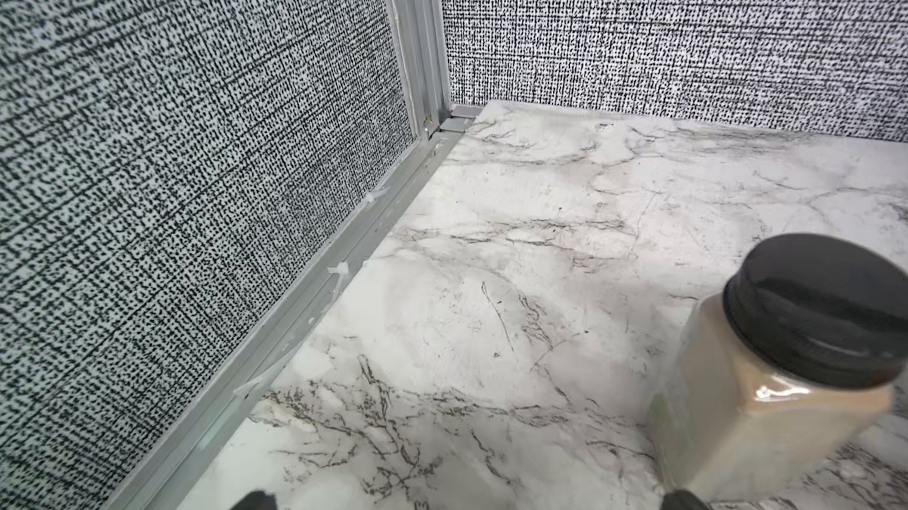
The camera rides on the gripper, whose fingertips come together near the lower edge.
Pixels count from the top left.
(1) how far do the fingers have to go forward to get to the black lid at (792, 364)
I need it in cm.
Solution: approx. 2.1 cm
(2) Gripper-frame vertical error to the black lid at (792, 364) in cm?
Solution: up 2.4 cm
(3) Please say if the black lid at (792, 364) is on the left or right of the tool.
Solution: right
